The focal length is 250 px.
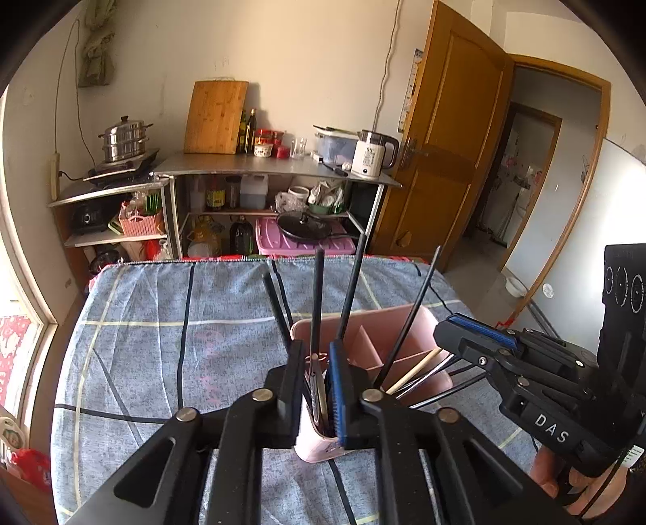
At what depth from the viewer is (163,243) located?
3.808 ft

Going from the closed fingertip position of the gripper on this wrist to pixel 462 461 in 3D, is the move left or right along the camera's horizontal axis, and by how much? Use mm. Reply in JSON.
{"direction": "right", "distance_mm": 38}

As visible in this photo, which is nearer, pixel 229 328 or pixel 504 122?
pixel 229 328

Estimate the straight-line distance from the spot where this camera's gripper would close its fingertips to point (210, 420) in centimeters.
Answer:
7.5

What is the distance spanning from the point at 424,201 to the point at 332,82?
938 millimetres

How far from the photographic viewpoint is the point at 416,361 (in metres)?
0.23

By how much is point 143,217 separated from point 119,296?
2.579 feet

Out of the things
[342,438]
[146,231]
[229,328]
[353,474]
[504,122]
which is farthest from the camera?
[504,122]

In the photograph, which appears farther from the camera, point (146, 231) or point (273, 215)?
point (273, 215)

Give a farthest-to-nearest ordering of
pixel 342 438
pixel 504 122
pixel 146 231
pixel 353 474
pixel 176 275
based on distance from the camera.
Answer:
pixel 504 122
pixel 146 231
pixel 176 275
pixel 353 474
pixel 342 438

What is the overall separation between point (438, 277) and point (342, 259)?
249 millimetres

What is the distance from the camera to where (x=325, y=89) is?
113.4 cm

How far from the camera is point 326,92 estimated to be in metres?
1.15

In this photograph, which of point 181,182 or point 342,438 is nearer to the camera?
point 342,438

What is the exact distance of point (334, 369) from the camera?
9.5 centimetres

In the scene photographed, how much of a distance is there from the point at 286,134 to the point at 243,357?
136.8 centimetres

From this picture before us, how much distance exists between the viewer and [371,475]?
216mm

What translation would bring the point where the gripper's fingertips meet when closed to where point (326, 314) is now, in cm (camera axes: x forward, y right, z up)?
(28.2, 1.1, -1.8)

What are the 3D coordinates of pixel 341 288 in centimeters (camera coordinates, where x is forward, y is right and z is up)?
(46.3, 3.9, -1.0)

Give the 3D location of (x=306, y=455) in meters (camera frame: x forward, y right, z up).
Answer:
(0.221, -0.015, -0.186)

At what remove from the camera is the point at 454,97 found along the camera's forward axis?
3.169ft

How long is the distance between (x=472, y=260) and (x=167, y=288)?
2834 millimetres

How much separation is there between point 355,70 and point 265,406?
167.2cm

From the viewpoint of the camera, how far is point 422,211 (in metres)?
1.46

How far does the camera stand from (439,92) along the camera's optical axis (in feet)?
3.09

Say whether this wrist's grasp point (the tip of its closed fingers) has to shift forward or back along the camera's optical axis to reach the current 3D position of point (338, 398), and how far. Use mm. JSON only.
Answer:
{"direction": "back", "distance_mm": 52}

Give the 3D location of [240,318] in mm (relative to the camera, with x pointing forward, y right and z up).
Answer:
(365, -122, -54)
